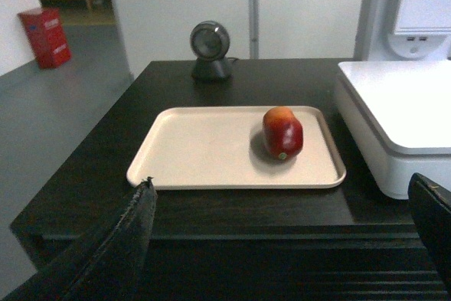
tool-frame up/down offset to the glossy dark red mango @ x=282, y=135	down 16 cm
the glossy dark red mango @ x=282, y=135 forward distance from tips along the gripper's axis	29 cm
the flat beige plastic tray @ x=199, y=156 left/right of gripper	left
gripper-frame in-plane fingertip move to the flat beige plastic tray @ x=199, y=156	left 9 cm, down 21 cm
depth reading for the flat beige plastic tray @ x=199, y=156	47 cm
